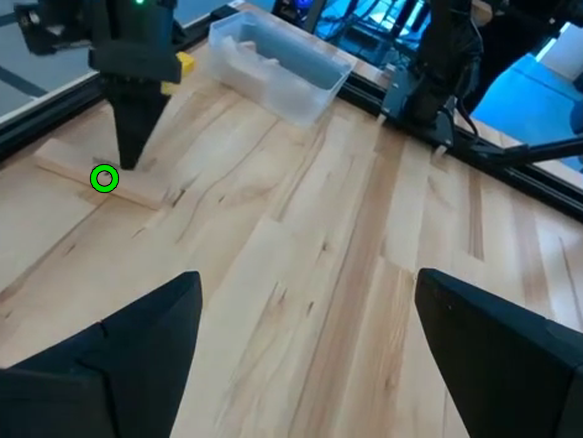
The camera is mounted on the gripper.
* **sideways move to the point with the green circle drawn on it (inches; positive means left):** 6.6
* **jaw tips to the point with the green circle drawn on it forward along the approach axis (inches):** 10.6
